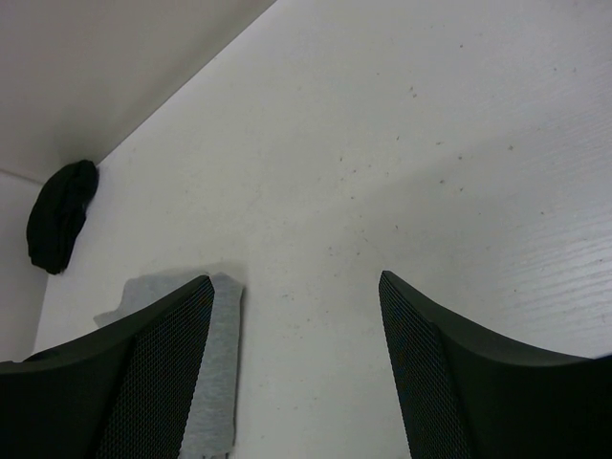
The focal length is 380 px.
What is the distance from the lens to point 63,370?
0.06 metres

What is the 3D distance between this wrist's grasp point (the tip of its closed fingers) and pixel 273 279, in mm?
185

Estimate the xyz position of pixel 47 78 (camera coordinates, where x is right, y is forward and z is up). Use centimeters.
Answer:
(-40.7, 58.0, 24.0)

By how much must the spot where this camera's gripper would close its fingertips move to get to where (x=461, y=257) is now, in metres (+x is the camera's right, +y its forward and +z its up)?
(0.100, 0.083, 0.004)

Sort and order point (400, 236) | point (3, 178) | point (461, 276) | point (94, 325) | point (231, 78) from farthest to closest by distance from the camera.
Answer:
point (3, 178) → point (94, 325) → point (231, 78) → point (400, 236) → point (461, 276)

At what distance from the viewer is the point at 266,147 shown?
39.1 centimetres

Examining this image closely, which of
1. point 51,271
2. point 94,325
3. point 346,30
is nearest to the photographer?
point 346,30

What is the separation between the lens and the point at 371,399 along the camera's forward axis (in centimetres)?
24.4

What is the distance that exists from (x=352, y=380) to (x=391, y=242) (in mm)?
99

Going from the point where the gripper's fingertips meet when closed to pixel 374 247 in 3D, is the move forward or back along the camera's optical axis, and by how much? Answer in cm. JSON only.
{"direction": "forward", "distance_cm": 12.6}

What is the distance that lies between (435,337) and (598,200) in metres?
0.17

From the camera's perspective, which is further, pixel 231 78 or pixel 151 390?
pixel 231 78

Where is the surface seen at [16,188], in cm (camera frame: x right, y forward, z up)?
(-62.4, 79.6, 9.4)

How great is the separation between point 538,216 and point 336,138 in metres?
0.18

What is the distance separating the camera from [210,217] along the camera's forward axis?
0.42 metres

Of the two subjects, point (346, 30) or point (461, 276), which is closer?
point (461, 276)

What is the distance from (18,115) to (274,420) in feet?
2.26

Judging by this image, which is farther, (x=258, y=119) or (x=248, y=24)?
(x=248, y=24)

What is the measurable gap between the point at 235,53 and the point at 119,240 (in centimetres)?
31.9

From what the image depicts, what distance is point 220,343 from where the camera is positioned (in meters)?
0.33

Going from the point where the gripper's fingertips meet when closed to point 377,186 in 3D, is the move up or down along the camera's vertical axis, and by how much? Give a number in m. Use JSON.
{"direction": "up", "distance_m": 0.054}

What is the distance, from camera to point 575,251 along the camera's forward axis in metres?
0.20

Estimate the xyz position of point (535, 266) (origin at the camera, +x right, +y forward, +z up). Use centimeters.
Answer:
(12.5, 20.5, -1.8)

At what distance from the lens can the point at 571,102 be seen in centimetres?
21.6

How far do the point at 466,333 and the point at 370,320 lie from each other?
17.8 cm

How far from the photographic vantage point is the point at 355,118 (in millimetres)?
322

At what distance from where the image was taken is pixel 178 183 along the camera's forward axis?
1.609 ft
